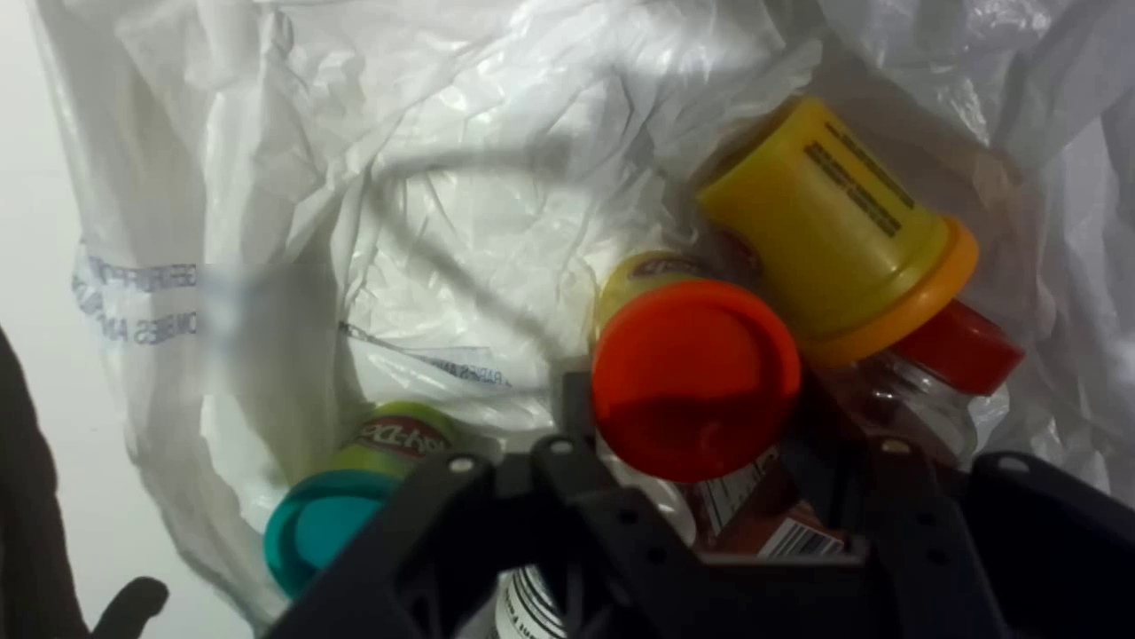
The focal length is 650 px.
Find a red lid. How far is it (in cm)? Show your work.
Location: (958, 355)
Edge pixels: (940, 378), (980, 315)
Apparent span = √((980 - 940)² + (378 - 315)²) = 75 px
True span ≈ 1.9 cm
Depth = focal length × true span / apparent span = 650 × 1.9 / 75 = 16.5 cm
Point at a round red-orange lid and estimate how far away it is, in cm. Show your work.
Location: (697, 378)
Edge pixels: (657, 288), (731, 472)
Apparent span = √((731 - 657)² + (472 - 288)²) = 198 px
True span ≈ 4.9 cm
Depth = focal length × true span / apparent span = 650 × 4.9 / 198 = 16.1 cm
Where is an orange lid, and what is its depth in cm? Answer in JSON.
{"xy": [906, 311], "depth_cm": 15.0}
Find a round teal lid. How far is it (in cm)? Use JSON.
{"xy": [351, 493], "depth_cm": 17.2}
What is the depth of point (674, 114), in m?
0.174
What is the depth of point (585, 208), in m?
0.186
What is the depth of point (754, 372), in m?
0.155
